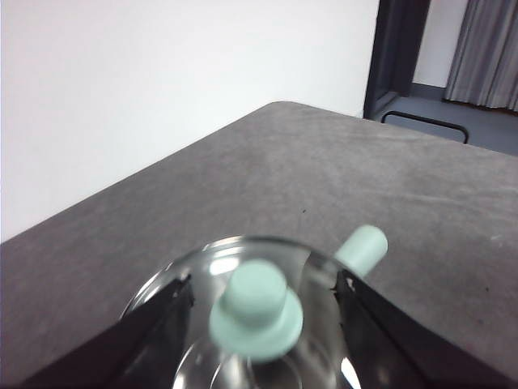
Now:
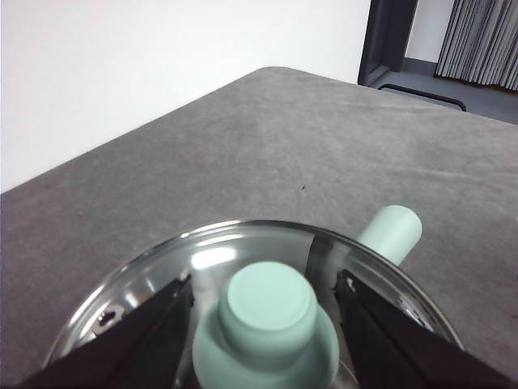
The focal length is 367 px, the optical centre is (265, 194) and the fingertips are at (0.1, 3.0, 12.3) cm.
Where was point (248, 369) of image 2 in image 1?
[243, 326]
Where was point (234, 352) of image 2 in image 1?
[234, 317]
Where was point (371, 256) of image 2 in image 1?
[340, 266]
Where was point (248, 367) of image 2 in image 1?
[244, 325]
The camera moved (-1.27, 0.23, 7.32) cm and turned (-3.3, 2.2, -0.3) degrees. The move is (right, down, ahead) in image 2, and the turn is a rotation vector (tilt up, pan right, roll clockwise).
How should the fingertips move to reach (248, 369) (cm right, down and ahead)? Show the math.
Match in image 1: (243, 326)
Lens distortion: small
Without the rotation = (243, 326) rotated by (3.3, -2.2, 0.3) degrees = (229, 303)
Disparity in y = 303 - 369 = -66 px
Pixels from centre = 303 - 194 = 109 px
Depth = (focal length * move down - pixels from centre * move ahead) / disparity = (367 * 0.23 - 109 * 7.32) / (-66) = (84.41 - 797.88) / (-66) = -713.47 / (-66) = 10.8 cm
Right of the camera = (x - centre x) * depth / focal length = (248 - 265) * 10.8 / 367 = -0.5 cm
Down from the camera = (y - centre y) * depth / focal length = (369 - 194) * 10.8 / 367 = 5.1 cm
Offset = (right, down, depth) - fingertips = (-0.5, 5.1, 10.8) - (0.1, 3.0, 12.3) = (-0.6, 2.1, -1.5) cm
If I closed now, would that point be between the fingertips? maybe
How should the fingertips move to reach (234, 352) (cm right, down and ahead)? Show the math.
Match in image 1: (234, 317)
Lens distortion: small
Without the rotation = (234, 317) rotated by (3.3, -2.2, 0.3) degrees = (220, 294)
Disparity in y = 294 - 352 = -58 px
Pixels from centre = 294 - 194 = 100 px
Depth = (focal length * move down - pixels from centre * move ahead) / disparity = (367 * 0.23 - 100 * 7.32) / (-58) = (84.41 - 732) / (-58) = -647.59 / (-58) = 11.2 cm
Right of the camera = (x - centre x) * depth / focal length = (234 - 265) * 11.2 / 367 = -0.9 cm
Down from the camera = (y - centre y) * depth / focal length = (352 - 194) * 11.2 / 367 = 4.8 cm
Offset = (right, down, depth) - fingertips = (-0.9, 4.8, 11.2) - (0.1, 3.0, 12.3) = (-1.0, 1.8, -1.1) cm
If I closed now, would that point be between the fingertips? maybe
